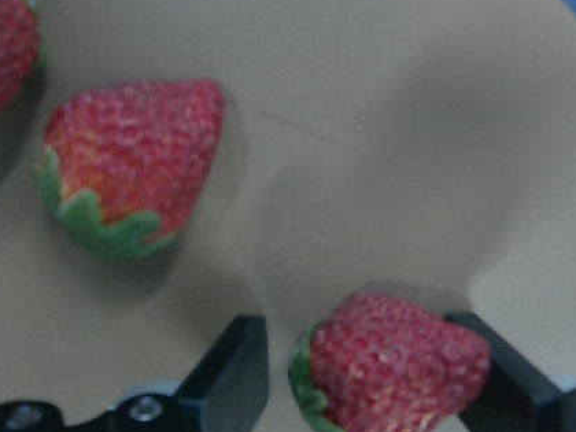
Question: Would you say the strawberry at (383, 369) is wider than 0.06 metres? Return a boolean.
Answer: False

